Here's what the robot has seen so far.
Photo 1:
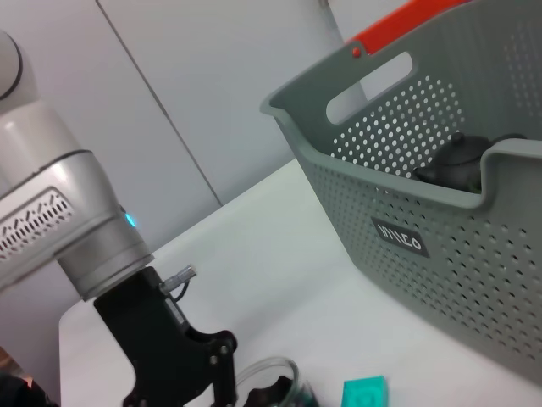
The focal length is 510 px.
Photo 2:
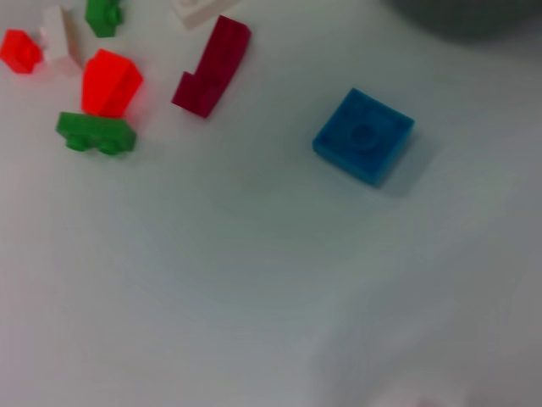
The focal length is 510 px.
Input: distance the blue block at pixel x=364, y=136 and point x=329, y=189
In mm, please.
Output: 27 millimeters
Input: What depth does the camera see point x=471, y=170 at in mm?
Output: 223 millimeters
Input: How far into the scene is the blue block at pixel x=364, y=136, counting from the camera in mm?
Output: 220 millimeters
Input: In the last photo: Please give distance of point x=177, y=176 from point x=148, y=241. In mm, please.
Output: 33 millimeters
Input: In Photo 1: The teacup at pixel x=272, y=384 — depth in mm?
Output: 413 millimeters
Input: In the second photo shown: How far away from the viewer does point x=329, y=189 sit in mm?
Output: 228 millimeters
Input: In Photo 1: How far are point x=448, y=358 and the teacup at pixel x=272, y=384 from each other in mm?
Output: 137 millimeters
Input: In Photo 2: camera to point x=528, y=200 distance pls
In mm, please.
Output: 216 millimeters
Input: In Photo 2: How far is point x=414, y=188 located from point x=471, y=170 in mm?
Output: 26 millimeters
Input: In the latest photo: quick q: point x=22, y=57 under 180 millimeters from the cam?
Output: no
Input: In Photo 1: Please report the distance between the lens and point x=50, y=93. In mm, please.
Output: 731 millimeters
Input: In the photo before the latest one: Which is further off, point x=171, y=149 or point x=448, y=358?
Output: point x=171, y=149
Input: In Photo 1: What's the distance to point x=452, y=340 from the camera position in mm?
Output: 393 millimeters
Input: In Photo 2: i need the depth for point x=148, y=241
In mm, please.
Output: 230 millimeters
